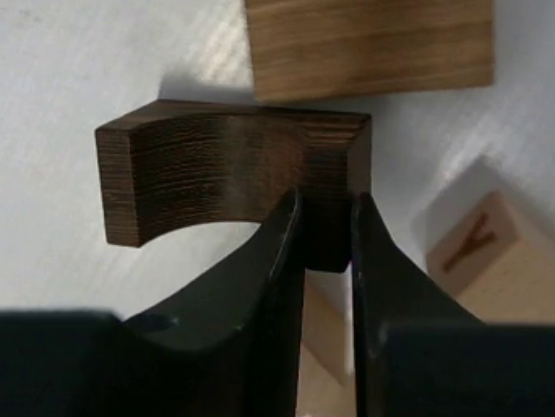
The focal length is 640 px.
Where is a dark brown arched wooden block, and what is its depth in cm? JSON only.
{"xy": [228, 171], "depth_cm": 15.9}
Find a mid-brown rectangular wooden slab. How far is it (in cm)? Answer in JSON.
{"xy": [369, 30], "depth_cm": 15.1}
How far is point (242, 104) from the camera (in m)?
0.165
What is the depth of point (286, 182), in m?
0.155
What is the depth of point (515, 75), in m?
0.168
